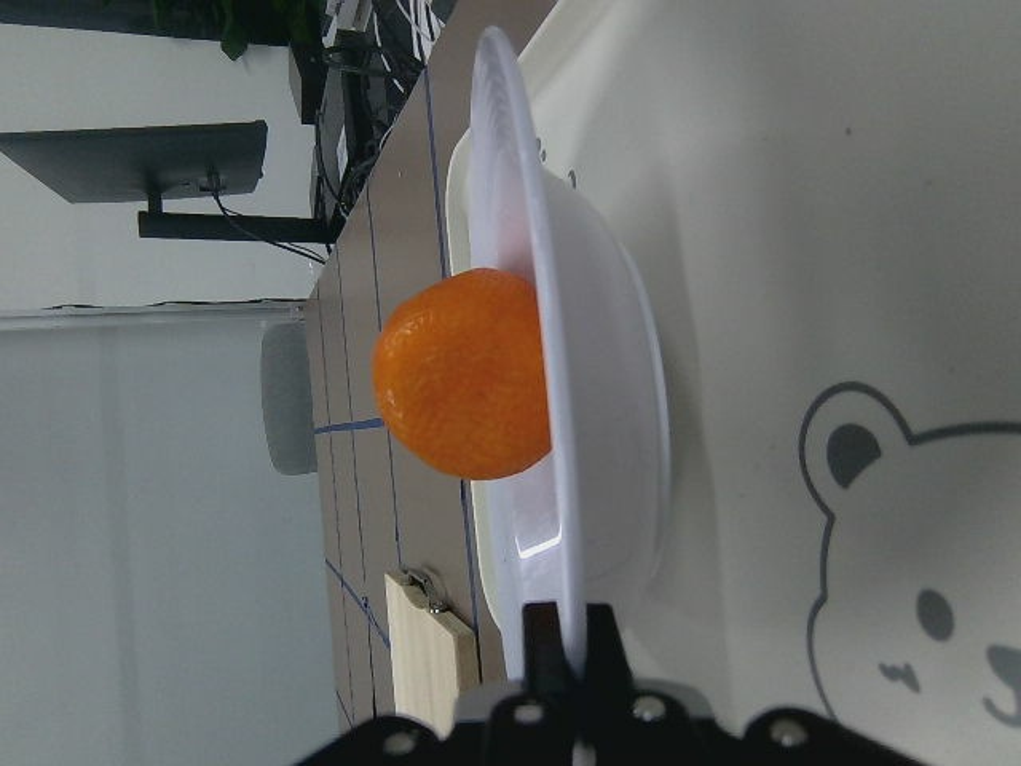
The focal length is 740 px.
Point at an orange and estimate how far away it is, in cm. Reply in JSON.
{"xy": [458, 379], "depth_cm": 15.8}
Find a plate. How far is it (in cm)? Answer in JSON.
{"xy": [565, 527], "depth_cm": 12.4}
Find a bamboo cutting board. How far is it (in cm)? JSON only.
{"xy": [434, 655], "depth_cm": 52.9}
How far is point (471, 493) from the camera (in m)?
0.48
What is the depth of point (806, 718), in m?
0.11
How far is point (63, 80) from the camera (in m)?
2.23
